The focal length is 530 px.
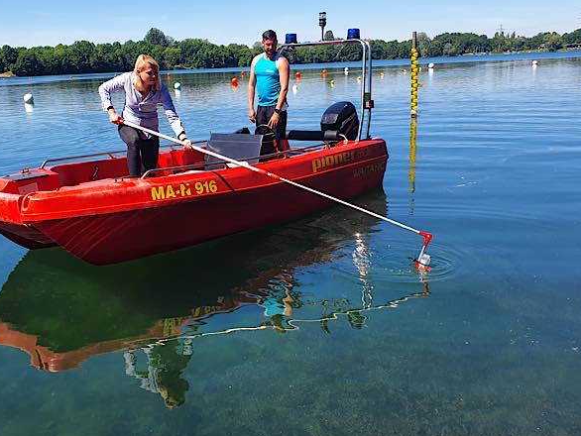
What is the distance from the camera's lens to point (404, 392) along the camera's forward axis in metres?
4.24

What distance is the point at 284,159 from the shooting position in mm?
7774

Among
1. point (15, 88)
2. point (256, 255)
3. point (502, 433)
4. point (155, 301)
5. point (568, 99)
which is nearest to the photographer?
point (502, 433)

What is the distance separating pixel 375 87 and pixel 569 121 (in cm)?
2228

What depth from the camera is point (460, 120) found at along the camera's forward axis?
19.5 meters

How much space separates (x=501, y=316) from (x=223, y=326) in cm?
282

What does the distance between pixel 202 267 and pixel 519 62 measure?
80.7 meters

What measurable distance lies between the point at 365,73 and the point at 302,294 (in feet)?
16.5

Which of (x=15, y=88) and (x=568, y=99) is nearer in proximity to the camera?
(x=568, y=99)

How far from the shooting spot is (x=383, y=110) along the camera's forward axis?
24279 millimetres

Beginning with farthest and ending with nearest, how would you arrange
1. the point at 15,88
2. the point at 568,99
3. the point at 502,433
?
the point at 15,88, the point at 568,99, the point at 502,433

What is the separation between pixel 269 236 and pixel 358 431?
447cm

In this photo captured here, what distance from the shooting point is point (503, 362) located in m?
4.68

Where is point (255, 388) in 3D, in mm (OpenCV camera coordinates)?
(-292, 1406, 4323)

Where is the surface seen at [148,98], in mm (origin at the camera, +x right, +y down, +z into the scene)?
(-1808, -1518, 6564)

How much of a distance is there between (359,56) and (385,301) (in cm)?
521

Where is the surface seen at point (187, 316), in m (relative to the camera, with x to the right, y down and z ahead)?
(-1.11, 1.07, 5.63)

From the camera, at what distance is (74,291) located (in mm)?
6289

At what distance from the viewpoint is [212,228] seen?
22.7 ft

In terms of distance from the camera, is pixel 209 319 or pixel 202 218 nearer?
pixel 209 319

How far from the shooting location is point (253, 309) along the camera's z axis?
5761 mm

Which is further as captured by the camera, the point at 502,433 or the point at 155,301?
the point at 155,301

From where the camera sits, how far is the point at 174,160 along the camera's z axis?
8.91 m
